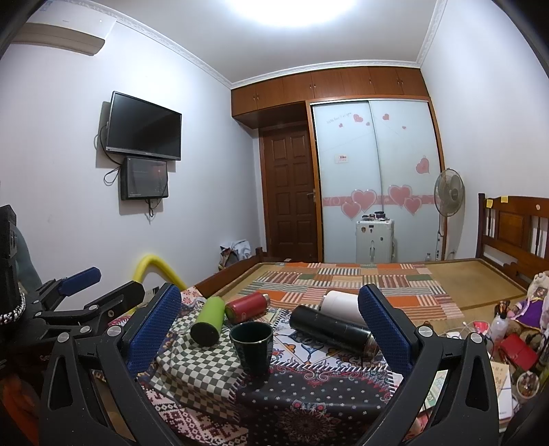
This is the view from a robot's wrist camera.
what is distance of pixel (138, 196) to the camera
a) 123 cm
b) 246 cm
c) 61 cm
a
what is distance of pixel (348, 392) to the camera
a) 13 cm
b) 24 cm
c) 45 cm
b
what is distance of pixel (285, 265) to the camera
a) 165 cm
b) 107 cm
a
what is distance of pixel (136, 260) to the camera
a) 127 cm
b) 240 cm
a
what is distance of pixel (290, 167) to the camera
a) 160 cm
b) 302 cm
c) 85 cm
b
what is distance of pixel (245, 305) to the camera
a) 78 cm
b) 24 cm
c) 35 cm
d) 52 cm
d
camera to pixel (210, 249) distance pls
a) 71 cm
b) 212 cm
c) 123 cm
b
